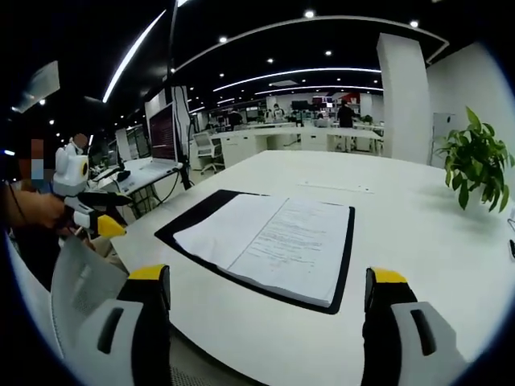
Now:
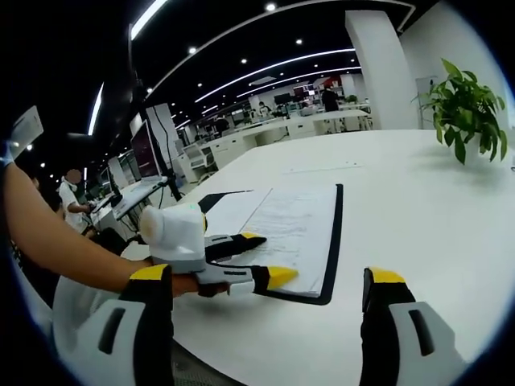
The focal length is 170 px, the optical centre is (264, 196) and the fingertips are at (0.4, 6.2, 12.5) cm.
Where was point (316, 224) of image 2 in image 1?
[330, 241]
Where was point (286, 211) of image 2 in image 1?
[302, 224]
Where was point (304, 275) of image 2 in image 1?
[318, 285]
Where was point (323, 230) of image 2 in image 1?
[335, 247]
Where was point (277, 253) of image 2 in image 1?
[293, 262]
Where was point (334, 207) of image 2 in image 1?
[346, 227]
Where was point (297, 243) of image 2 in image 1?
[312, 255]
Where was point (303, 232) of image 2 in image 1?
[318, 246]
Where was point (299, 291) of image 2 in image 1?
[313, 298]
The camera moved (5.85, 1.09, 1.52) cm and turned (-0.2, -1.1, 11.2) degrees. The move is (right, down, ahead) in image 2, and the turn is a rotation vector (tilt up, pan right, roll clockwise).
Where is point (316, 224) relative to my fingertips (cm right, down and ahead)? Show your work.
In image 1: (330, 241)
Lens distortion: too large to triangulate
Depth: about 29.6 cm
Right of the camera: about 9.5 cm
Down from the camera: about 5.1 cm
Offset = (right, down, depth) - fingertips = (9.5, 5.1, 29.6) - (0.4, 6.2, 12.5) = (9.1, -1.1, 17.1) cm
Between the fingers? no
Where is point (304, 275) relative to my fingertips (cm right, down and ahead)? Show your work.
In image 1: (318, 285)
Lens distortion: too large to triangulate
Depth: about 21.0 cm
Right of the camera: about 5.5 cm
Down from the camera: about 10.7 cm
Offset = (right, down, depth) - fingertips = (5.5, 10.7, 21.0) - (0.4, 6.2, 12.5) = (5.1, 4.5, 8.5) cm
Between the fingers? no
